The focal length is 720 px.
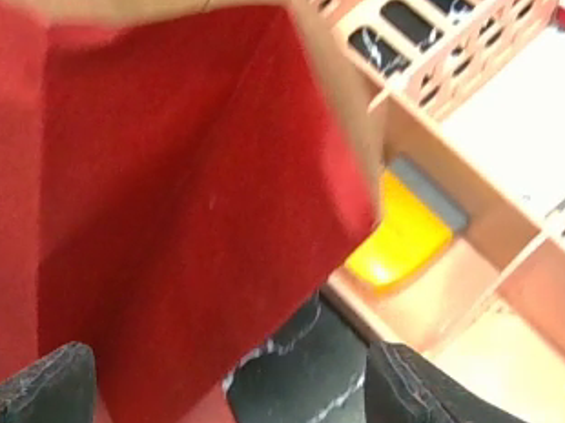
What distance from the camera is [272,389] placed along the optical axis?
0.332 metres

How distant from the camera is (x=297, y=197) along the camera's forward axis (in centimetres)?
15.7

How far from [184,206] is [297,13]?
0.205 feet

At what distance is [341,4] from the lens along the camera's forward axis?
382 millimetres

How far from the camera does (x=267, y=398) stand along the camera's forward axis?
331 millimetres

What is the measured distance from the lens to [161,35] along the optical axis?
0.145 m

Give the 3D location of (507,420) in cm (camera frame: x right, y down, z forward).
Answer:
(3.1, 2.9, 9.7)

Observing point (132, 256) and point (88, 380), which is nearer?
point (88, 380)

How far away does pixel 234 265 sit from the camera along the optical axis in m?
0.186

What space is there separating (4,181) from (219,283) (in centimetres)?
6.3

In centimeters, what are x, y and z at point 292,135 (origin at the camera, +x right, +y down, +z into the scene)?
(0.2, -1.6, 15.7)

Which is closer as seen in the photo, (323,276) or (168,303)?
(323,276)

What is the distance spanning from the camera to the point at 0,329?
0.205 m

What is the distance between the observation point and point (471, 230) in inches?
12.25

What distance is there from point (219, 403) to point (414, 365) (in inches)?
8.69

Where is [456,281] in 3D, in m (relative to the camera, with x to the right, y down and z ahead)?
(0.077, 0.031, 0.318)

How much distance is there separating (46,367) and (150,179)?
0.225ft

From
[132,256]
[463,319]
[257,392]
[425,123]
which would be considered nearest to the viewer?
[132,256]

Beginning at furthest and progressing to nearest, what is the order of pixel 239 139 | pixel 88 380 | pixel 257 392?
pixel 257 392
pixel 239 139
pixel 88 380

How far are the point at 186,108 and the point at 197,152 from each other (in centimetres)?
1.8

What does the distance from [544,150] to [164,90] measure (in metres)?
0.236

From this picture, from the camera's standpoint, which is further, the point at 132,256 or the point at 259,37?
the point at 132,256

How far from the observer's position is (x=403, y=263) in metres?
0.296
